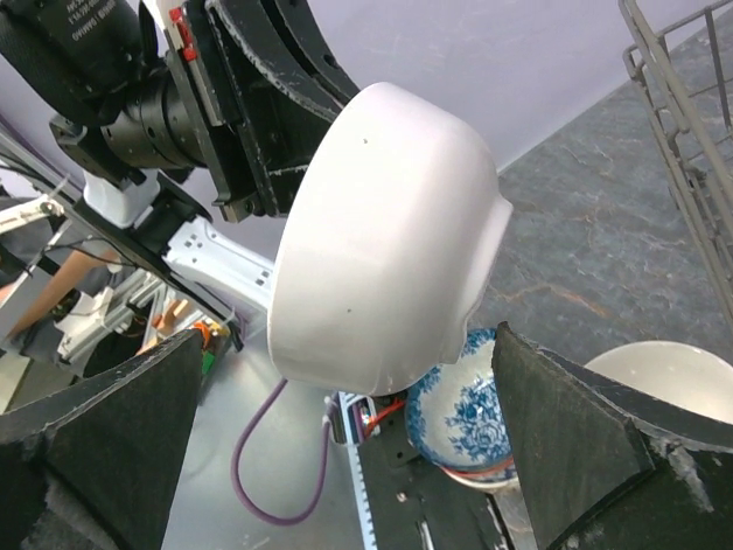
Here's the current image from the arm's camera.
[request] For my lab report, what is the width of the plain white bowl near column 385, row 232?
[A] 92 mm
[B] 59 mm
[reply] B
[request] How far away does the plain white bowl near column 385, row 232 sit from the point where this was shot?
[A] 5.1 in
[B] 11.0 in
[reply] A
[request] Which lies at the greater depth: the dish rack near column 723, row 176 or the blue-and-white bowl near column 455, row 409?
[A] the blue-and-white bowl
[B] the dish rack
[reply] A
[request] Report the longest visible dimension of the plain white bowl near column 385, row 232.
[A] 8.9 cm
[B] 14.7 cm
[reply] A
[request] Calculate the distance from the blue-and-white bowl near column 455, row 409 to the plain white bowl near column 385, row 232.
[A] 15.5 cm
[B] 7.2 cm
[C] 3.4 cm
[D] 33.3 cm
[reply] D
